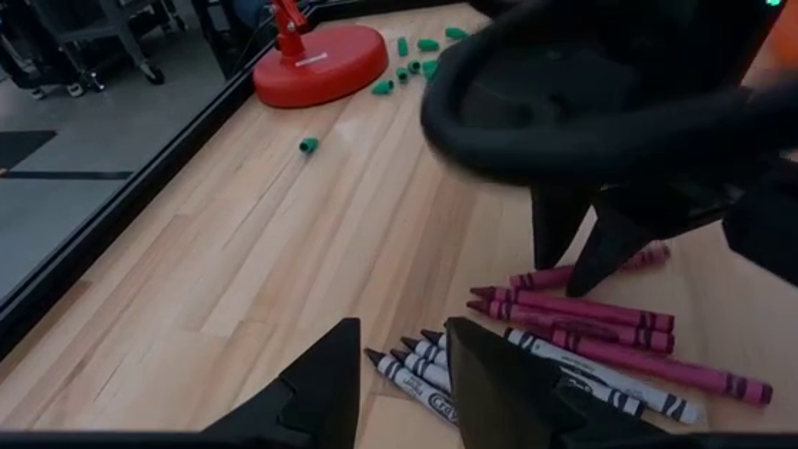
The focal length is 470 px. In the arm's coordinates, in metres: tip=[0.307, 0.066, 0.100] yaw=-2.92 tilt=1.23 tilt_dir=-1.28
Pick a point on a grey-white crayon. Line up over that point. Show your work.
Grey-white crayon: at (684, 409)
Spot straight below the gripper: below the picture
Offset right in the picture ~ 0.095 m
Offset up in the picture ~ 0.030 m
Picture right, in the arm's axes = (cos(yaw), sin(yaw)) = (cos(-2.92), sin(-2.92)) = (-0.976, -0.220)
Picture up, in the arm's axes = (-sin(yaw), cos(yaw)) = (0.220, -0.976)
Move = offset right * picture right + offset up * picture up = 0.095 * (-0.976, -0.220) + 0.030 * (0.220, -0.976) = (-0.086, -0.050) m
Goal = tip + move = (0.307, 0.066) + (-0.086, -0.050) = (0.221, 0.016) m
Length of the move = sqrt((-0.086)**2 + (-0.050)**2) = 0.099 m
Already lined up (within 0.02 m)? 0.099 >= 0.02, so no
